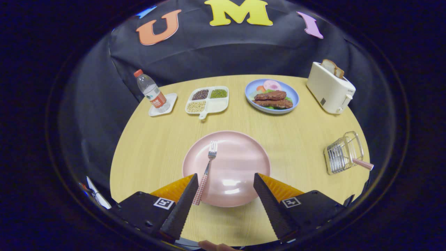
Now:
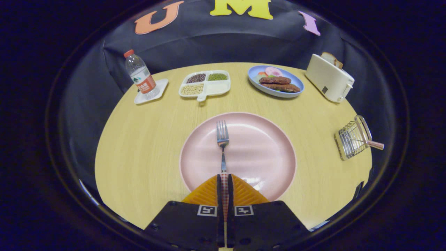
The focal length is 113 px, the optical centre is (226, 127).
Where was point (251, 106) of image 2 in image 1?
[243, 123]
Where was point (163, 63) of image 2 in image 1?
[173, 75]
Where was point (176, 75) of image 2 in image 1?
[184, 89]
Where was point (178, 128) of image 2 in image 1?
[184, 140]
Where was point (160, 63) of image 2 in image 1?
[169, 75]
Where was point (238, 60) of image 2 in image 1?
[243, 71]
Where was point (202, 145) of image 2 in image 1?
[200, 157]
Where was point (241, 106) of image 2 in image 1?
[235, 123]
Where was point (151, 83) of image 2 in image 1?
[161, 99]
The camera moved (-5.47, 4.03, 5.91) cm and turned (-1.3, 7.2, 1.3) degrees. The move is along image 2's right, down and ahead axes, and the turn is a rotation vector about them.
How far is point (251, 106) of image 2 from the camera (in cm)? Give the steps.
Match in image 1: (243, 123)
Lens distortion: too large to triangulate
Depth by eye ≈ 28.2 cm
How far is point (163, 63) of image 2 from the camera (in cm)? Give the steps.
Match in image 1: (173, 75)
Lens distortion: too large to triangulate
Depth by eye ≈ 47.7 cm
